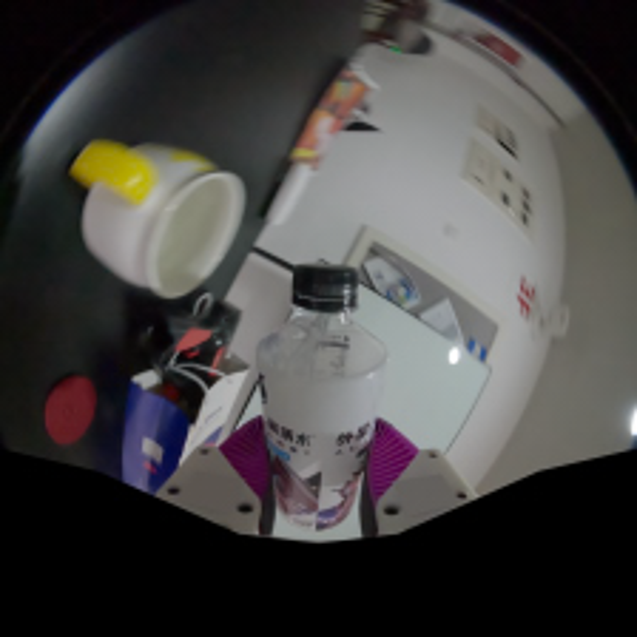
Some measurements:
How much larger is the depth of pixel 234,376 than that of pixel 186,368, in inches?
=> 4.3 in
Compared with pixel 203,419, is pixel 499,280 farther from the camera?
=> yep
How far is pixel 291,166 from me, looking through this camera, in inches?
=> 15.5 in
